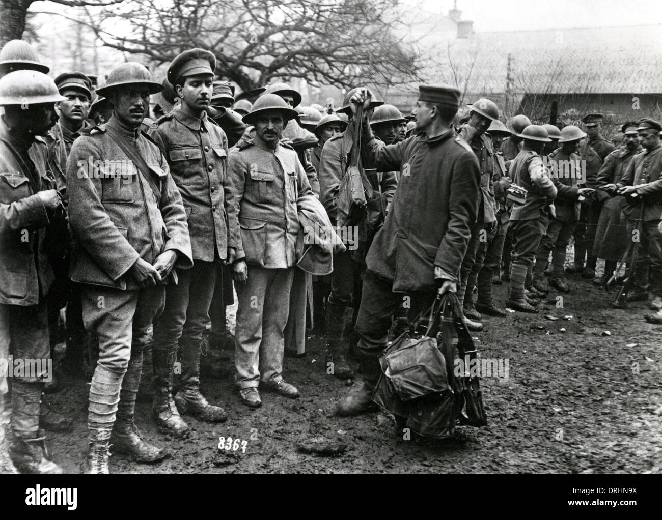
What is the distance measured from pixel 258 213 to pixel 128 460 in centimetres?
204

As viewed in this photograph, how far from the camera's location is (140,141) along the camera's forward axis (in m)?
3.57

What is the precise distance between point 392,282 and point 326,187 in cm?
154

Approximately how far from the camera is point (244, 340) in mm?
4457

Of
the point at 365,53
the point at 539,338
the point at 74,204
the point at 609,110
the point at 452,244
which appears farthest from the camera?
the point at 609,110

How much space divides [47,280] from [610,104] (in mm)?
19182

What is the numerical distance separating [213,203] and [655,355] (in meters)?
5.14

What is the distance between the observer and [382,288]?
422cm

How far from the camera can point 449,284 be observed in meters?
3.79

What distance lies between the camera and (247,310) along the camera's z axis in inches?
175

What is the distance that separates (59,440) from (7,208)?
5.40ft

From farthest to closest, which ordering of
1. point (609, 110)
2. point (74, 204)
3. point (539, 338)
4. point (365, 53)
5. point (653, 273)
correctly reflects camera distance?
1. point (609, 110)
2. point (365, 53)
3. point (653, 273)
4. point (539, 338)
5. point (74, 204)

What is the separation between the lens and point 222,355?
5.16m

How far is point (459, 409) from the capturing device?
3785 mm

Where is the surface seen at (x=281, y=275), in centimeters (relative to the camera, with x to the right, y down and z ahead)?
(-41, 13, 462)

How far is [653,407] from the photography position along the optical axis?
15.4 ft

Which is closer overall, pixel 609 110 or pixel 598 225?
pixel 598 225

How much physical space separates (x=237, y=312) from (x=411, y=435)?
1663 millimetres

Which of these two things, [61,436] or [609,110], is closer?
[61,436]

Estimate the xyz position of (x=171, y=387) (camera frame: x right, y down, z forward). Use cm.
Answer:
(-117, 94, 404)

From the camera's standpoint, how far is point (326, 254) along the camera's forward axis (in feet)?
15.3

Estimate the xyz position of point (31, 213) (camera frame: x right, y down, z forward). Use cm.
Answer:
(-167, -26, 306)

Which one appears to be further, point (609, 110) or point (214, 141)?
point (609, 110)
